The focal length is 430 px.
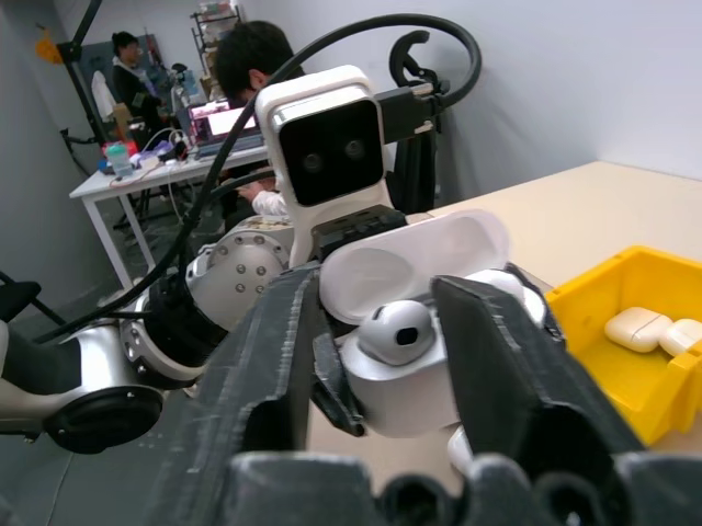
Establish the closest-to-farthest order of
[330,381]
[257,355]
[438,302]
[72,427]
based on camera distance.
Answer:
[257,355] < [438,302] < [330,381] < [72,427]

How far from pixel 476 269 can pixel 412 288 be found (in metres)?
0.020

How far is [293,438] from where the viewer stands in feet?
0.197

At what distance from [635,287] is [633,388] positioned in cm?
10.4

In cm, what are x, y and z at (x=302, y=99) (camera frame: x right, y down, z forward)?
(-1.7, -6.1, 16.4)

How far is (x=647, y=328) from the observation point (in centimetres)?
36.7

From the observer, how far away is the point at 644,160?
76.1 centimetres

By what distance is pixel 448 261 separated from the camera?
129 millimetres

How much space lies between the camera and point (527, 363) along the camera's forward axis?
0.064m

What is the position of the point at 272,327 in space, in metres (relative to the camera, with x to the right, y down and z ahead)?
(-0.012, 0.011, 0.069)

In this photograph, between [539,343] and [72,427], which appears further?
[72,427]

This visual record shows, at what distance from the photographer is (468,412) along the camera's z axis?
0.270ft

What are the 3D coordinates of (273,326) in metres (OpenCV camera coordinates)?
(-0.011, 0.011, 0.069)

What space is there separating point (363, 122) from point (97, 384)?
0.793ft

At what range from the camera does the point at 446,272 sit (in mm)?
128

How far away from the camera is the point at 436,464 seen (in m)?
0.311

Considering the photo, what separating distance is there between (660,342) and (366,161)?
0.336m

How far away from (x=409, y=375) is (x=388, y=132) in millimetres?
104

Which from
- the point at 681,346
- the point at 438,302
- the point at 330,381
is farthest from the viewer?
the point at 681,346

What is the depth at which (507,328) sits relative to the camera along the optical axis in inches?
2.75

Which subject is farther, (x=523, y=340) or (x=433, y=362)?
(x=433, y=362)

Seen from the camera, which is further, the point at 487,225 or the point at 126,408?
the point at 126,408

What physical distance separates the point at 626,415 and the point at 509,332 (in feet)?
0.922
